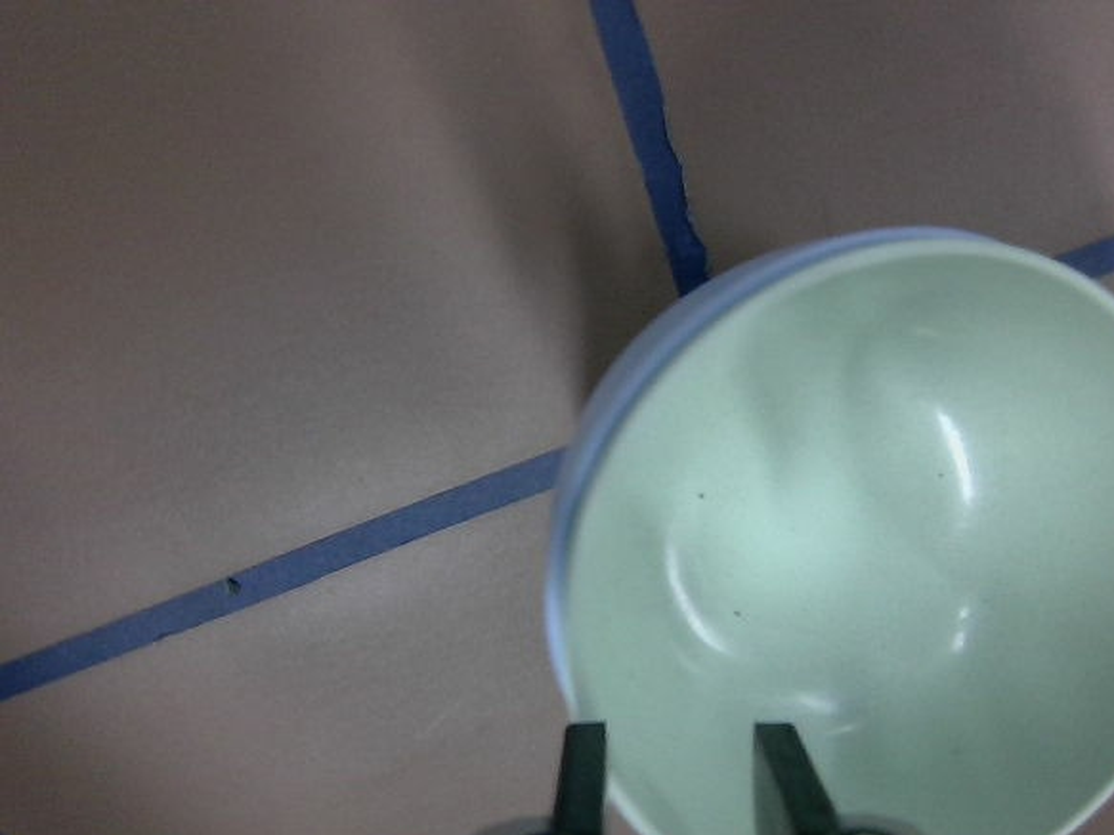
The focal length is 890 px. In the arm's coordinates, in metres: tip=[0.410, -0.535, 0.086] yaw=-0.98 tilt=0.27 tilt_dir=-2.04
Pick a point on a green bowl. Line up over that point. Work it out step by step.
Green bowl: pixel (889, 501)
Going straight down, the gripper lands at: (631, 618)
Error right in the image ≈ 0.070 m
Error up in the image ≈ 0.019 m
Image right, in the arm's axes = (cos(yaw), sin(yaw)) = (cos(-0.98), sin(-0.98)) = (0.557, -0.830)
Image up, in the arm's axes = (-sin(yaw), cos(yaw)) = (0.830, 0.557)
Move = error right * image right + error up * image up = 0.070 * (0.557, -0.830) + 0.019 * (0.830, 0.557) = (0.055, -0.048) m
Target = tip + move = (0.410, -0.535) + (0.055, -0.048) = (0.465, -0.583) m
Length of the move = sqrt(0.055^2 + (-0.048)^2) = 0.073 m
Lined up to begin with (within 0.02 m)? 0.073 >= 0.02, so no
